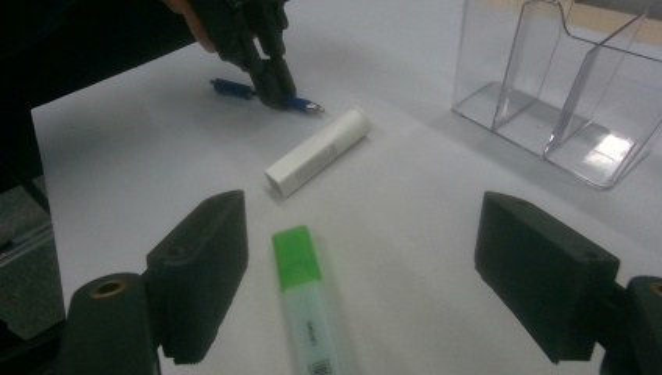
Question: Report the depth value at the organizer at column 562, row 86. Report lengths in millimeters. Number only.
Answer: 197

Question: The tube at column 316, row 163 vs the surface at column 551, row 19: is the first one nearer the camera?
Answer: Nope.

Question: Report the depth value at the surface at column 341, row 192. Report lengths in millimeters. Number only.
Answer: 247

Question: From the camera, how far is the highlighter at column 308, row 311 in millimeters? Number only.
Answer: 177

